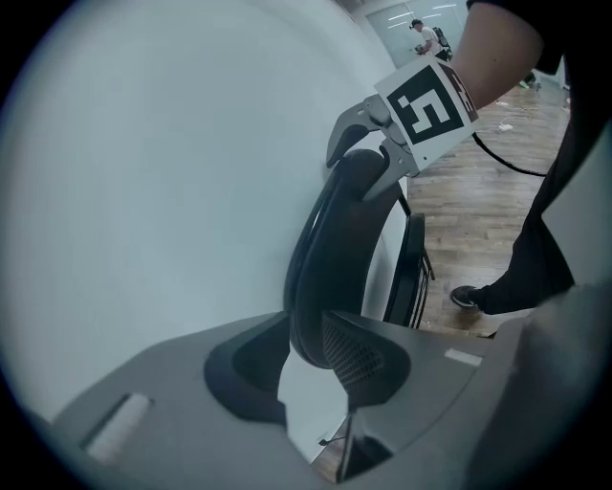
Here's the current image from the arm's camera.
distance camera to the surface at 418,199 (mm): 1018
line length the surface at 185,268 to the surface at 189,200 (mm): 61
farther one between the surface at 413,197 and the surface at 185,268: surface at 413,197
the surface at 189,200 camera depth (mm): 108
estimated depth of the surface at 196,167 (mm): 111
